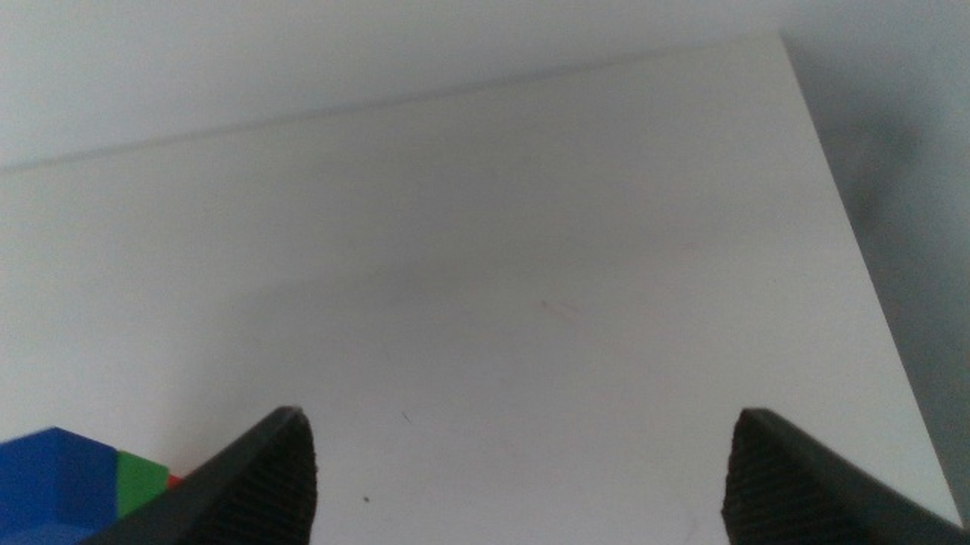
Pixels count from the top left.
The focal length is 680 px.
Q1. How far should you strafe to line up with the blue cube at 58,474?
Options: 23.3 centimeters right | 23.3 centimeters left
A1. 23.3 centimeters left

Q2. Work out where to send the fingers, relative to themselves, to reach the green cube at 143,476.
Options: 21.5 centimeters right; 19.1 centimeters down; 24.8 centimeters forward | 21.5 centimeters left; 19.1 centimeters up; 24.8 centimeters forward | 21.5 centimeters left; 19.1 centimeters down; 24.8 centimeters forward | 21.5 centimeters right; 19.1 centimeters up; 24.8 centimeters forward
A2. 21.5 centimeters left; 19.1 centimeters down; 24.8 centimeters forward

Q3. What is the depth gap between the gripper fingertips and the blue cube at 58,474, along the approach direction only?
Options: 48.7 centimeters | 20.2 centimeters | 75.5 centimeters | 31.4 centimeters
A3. 20.2 centimeters

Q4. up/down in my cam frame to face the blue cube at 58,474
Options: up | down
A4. down

